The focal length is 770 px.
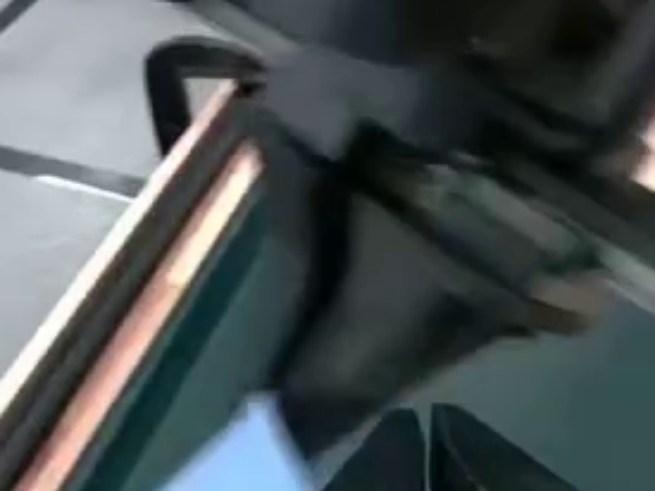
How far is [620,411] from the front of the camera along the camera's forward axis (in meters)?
0.41

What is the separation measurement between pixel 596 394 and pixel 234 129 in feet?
1.03

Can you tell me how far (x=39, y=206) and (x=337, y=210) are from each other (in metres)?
1.70

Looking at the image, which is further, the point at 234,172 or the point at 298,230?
the point at 234,172

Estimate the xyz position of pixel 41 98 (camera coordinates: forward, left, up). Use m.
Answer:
(2.026, 0.730, 0.370)

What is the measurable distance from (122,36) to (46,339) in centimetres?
192.7

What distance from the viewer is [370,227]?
0.15m

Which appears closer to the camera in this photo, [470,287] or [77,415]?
[470,287]

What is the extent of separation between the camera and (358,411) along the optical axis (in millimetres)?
150

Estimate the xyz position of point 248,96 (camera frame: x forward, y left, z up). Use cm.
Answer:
(60.1, 5.9, 11.2)

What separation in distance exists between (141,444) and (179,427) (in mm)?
22

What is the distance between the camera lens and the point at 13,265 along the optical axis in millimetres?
1596

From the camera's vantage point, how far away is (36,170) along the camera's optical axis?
5.984ft

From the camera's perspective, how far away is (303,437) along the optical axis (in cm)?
15.4

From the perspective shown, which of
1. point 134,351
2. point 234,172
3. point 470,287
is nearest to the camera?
point 470,287

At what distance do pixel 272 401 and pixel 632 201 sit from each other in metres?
0.08

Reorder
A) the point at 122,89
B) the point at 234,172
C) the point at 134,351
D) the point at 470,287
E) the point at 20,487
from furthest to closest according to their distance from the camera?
the point at 122,89
the point at 234,172
the point at 134,351
the point at 20,487
the point at 470,287

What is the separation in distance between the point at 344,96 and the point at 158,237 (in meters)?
0.38

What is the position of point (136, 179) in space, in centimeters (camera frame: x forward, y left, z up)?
(176.8, 42.8, 14.4)

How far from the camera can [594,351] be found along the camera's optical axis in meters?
0.43

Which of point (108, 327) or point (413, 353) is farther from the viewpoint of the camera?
point (108, 327)

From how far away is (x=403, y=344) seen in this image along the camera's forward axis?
0.14 meters

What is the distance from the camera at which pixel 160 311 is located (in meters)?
0.47
